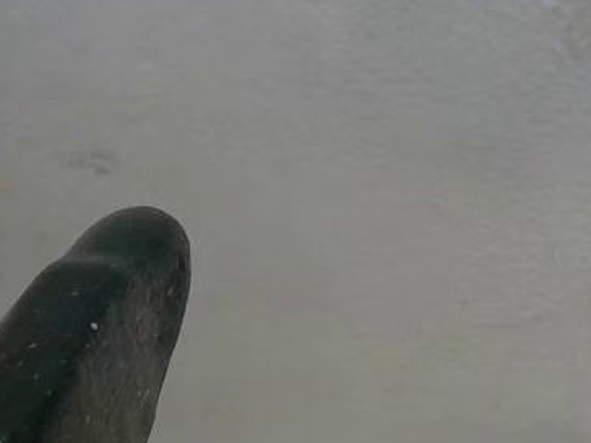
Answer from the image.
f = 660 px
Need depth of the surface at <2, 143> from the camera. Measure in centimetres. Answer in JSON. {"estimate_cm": 37.1}
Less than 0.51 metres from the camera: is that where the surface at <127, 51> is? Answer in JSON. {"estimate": true}
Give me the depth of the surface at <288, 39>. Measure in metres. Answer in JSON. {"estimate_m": 0.296}
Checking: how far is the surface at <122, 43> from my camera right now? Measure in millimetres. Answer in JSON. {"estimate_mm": 320}
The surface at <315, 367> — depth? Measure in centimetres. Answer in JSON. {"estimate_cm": 39.3}
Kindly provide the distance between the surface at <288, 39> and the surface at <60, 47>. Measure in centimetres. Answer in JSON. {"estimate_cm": 11.8}
